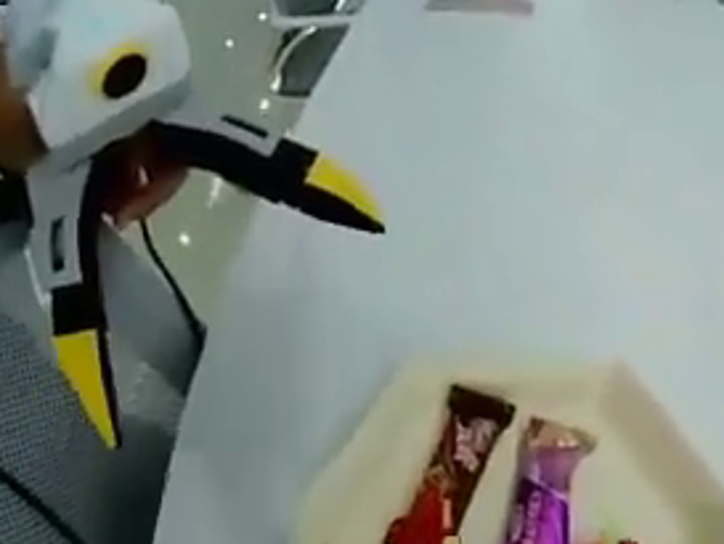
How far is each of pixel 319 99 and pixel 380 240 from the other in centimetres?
21.5

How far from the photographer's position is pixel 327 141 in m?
0.492

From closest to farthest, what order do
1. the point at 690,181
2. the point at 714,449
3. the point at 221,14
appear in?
the point at 714,449 < the point at 690,181 < the point at 221,14

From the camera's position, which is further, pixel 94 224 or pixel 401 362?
pixel 401 362

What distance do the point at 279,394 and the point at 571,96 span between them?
0.410 metres

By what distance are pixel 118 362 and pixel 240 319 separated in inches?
3.48

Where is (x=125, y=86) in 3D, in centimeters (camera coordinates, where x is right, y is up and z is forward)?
(-11.0, 8.1, 22.5)

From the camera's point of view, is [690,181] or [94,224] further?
[690,181]

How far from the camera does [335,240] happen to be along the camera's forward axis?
1.336 ft

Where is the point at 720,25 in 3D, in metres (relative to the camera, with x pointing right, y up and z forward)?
(0.528, 0.413, 0.687)

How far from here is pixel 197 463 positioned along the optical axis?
0.302 m

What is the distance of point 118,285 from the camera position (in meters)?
0.330

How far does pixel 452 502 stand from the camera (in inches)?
9.89

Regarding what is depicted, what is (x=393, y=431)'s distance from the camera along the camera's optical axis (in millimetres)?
282

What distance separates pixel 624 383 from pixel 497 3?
613mm

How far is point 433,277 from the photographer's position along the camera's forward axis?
14.73 inches

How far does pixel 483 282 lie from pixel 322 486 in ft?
0.593

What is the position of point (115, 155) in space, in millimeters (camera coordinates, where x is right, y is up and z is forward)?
(-146, 67, 296)

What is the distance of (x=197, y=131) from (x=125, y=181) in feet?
0.229

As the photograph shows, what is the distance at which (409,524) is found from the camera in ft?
0.807

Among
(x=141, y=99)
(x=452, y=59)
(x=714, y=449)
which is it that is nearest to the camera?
(x=141, y=99)

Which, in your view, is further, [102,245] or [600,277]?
[600,277]

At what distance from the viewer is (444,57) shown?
590 millimetres
